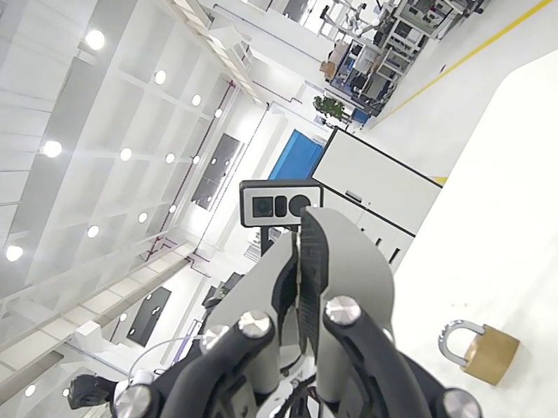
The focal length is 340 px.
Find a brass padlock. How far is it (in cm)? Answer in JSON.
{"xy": [488, 357], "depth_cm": 27.2}
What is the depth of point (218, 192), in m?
6.490
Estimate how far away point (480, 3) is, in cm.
373.6
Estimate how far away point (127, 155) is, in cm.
484.3
